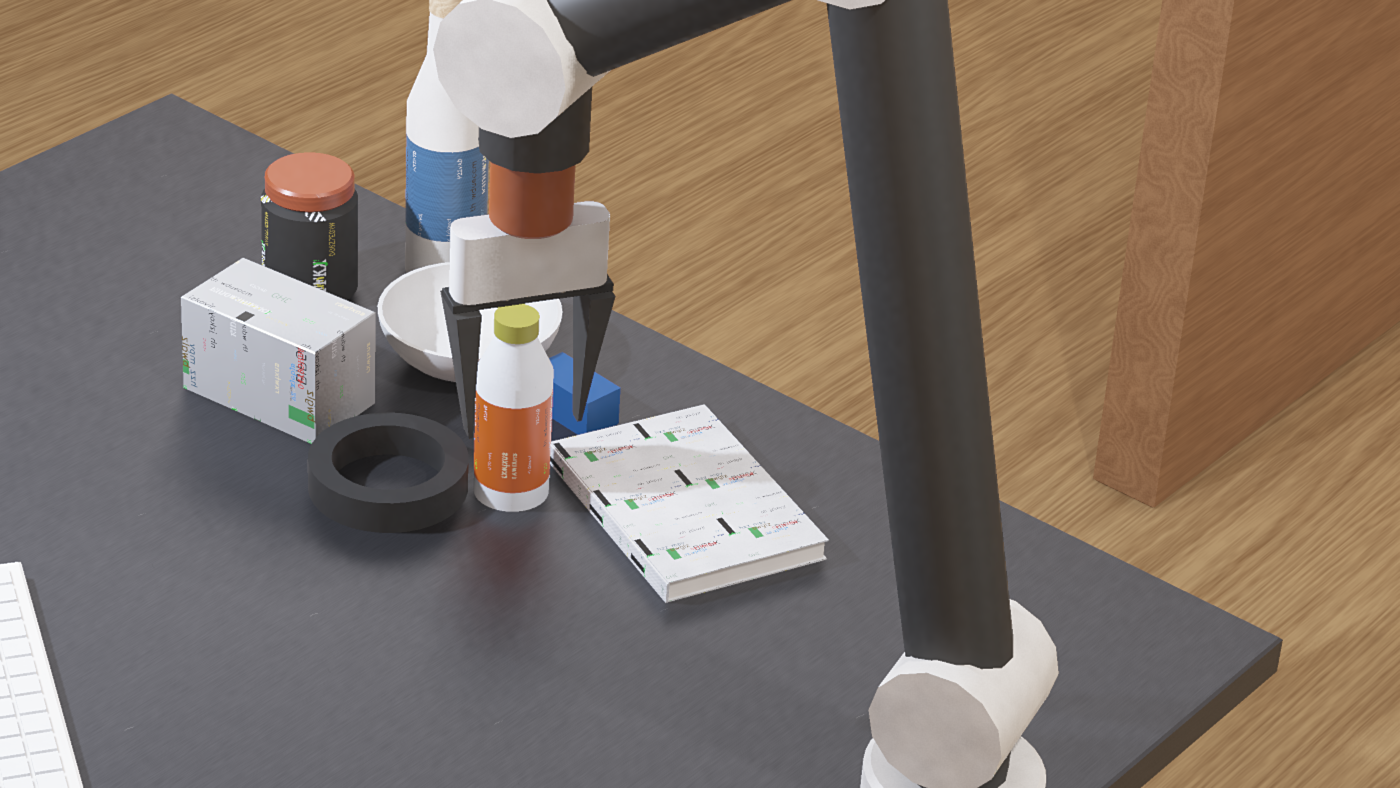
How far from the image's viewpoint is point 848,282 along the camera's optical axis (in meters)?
3.942

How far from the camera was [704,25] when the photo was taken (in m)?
1.857

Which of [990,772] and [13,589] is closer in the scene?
[990,772]

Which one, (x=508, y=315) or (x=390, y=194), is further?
(x=390, y=194)

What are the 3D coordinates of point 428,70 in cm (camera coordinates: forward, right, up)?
(246.1, -19.4, 23.1)

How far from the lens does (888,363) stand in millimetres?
1899

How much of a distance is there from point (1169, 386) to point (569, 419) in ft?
4.128

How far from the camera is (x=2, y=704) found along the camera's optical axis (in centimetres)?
208.0

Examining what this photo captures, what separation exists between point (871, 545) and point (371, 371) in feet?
1.220

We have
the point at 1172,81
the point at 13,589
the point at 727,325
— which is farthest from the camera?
the point at 727,325

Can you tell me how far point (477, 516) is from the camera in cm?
230.1

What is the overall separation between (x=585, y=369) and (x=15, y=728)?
1.321ft

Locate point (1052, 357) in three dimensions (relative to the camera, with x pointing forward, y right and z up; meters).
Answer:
(3.832, 0.392, 0.041)

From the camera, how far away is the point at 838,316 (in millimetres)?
3879

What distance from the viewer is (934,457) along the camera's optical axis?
191.6 centimetres

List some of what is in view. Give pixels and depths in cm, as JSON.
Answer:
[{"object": "box", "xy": [278, 349], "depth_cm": 233.6}, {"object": "book", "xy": [687, 502], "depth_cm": 230.0}]

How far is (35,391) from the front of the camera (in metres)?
2.395

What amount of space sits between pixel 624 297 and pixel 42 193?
133.3 cm
